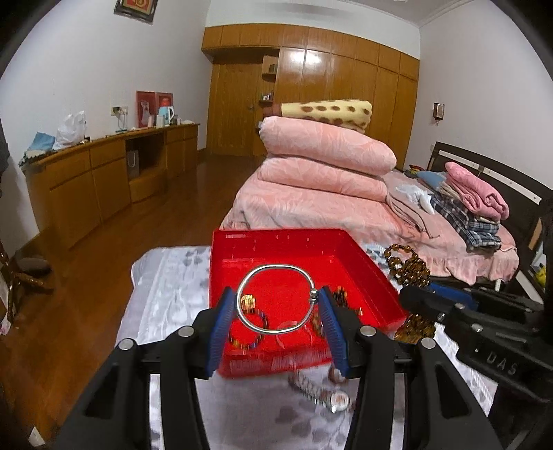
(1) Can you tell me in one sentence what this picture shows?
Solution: A robot's black gripper reaches over a cloth-covered table holding a red box of jewellery-like items, in a bedroom with folded pink bedding and wooden cupboards behind.
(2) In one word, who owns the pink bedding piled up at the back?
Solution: Unknown
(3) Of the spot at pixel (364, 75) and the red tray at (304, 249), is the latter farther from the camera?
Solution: No
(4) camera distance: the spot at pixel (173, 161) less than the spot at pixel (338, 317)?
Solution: No
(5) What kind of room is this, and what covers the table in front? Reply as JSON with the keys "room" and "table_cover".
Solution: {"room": "bedroom", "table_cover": "white patterned cloth"}
